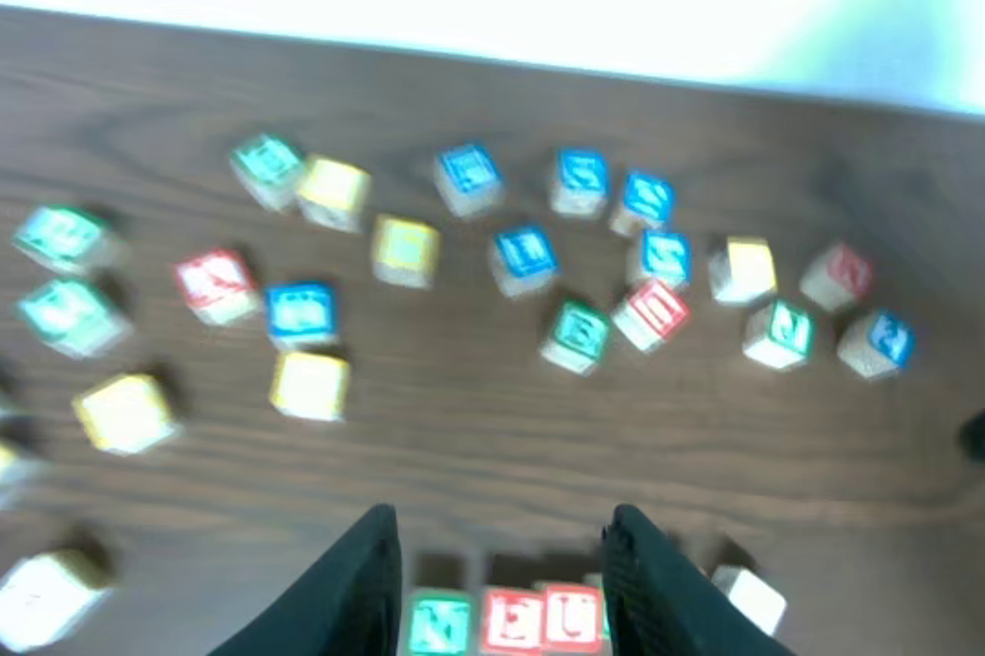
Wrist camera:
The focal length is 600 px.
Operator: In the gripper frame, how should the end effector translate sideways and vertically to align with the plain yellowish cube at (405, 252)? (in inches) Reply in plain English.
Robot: To center the plain yellowish cube at (405, 252) on the tool axis, the gripper moves 2.2 in left and 1.8 in down.
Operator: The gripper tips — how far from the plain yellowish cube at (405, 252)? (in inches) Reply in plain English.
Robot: The plain yellowish cube at (405, 252) is located 11.1 in from the end effector's fingertips.
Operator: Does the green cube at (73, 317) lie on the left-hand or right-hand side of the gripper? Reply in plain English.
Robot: To line up with the green cube at (73, 317), the gripper must shift left.
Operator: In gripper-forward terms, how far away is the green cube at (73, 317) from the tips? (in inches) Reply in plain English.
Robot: For the fingertips to be even with the green cube at (73, 317), the arm must advance 8.4 in.
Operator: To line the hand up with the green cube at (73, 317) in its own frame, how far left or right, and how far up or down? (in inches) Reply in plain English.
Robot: The alignment correction needed for the green cube at (73, 317) in the gripper frame is 8.9 in left and 2.4 in down.
